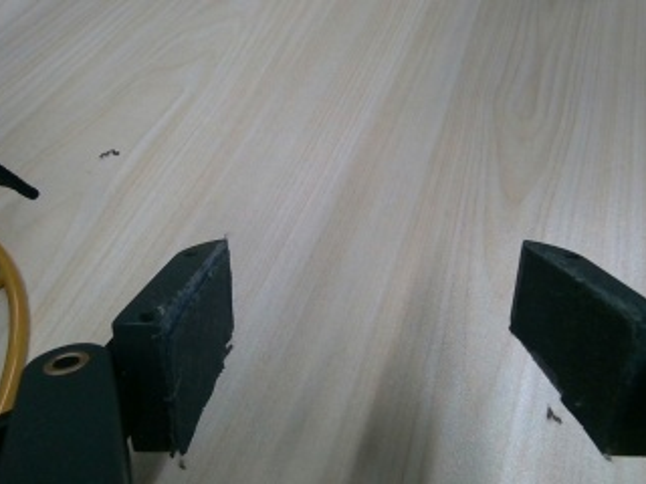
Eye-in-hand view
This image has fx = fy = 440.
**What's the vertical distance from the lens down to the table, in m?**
0.142 m

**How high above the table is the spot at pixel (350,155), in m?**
0.000 m

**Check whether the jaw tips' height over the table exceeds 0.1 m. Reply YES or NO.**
NO

